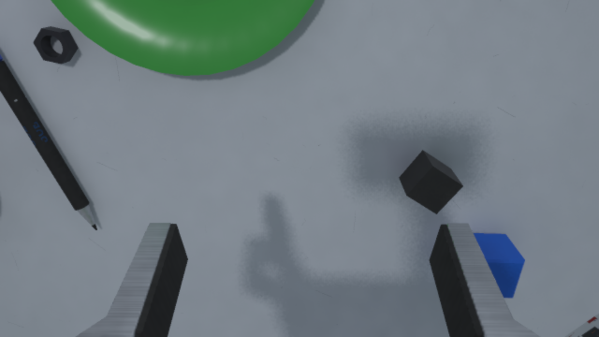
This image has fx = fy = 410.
**Question:** Looking at this photo, is the pen at (43,142) or the surface at (62,309) farther from where the picture was taken?
**Answer:** The surface at (62,309)

**Question:** Looking at this photo, is the surface at (322,16) or the surface at (386,243) farther from where the picture was taken?
**Answer:** The surface at (386,243)

**Question:** Looking at this photo, is the nut at (47,48) or the surface at (585,302) farther from where the picture was taken?
**Answer:** The surface at (585,302)

**Question:** Looking at this photo, is the block at (430,183) or the surface at (225,287) farther from where the picture was taken?
**Answer:** The surface at (225,287)

**Question:** Looking at this photo, is the surface at (327,73) or the surface at (380,237) farther from where the picture was taken?
**Answer:** The surface at (380,237)

**Question:** What's the spatial distance between the pen at (43,142) and the block at (430,183)? Roughly is fine.
**Answer:** 216 mm

